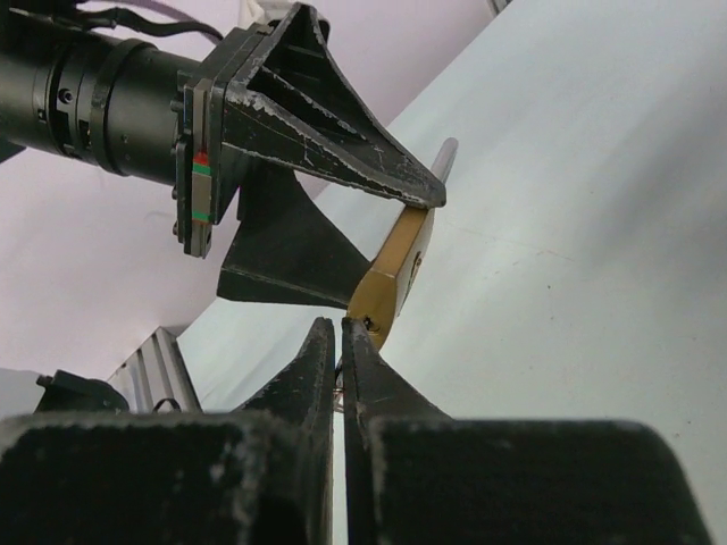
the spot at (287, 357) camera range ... 48 centimetres
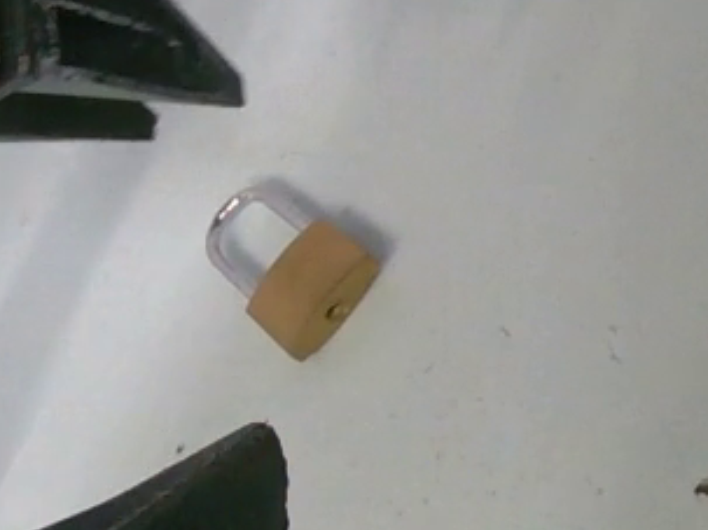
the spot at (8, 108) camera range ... 43 centimetres
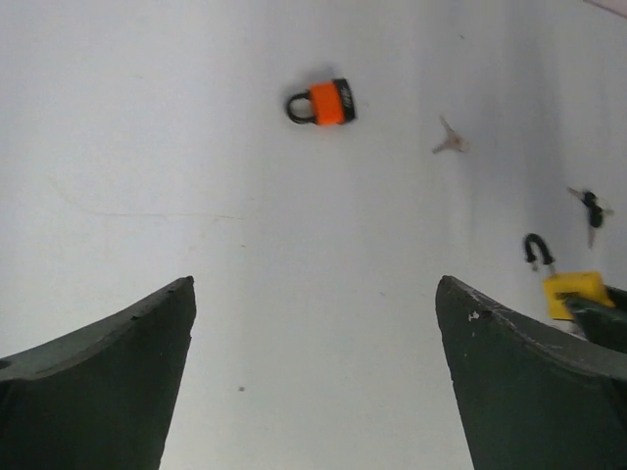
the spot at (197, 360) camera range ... 38 centimetres
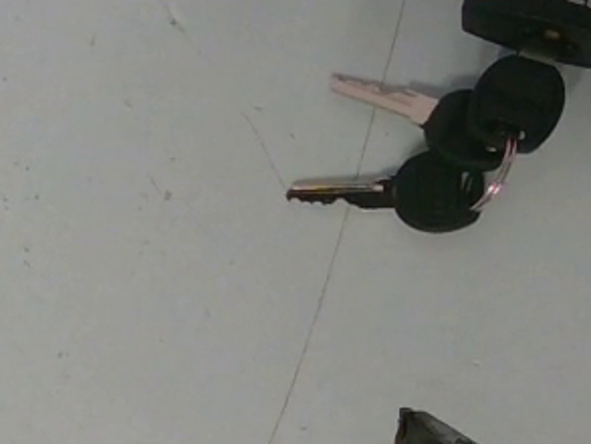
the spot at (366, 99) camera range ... 25 centimetres
